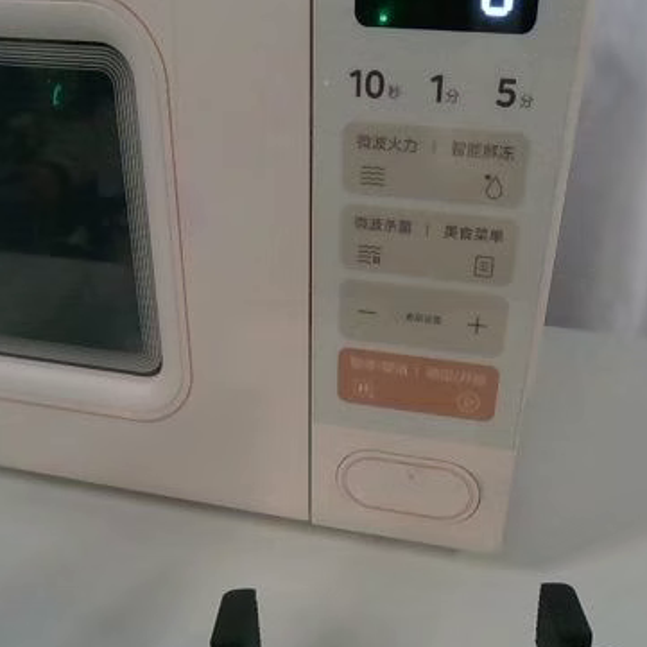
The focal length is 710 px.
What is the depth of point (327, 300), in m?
0.25
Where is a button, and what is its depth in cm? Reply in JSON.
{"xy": [409, 484], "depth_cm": 28.0}
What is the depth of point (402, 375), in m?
0.26
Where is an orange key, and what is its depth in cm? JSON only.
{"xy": [416, 382], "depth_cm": 25.8}
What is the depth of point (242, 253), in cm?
25.2
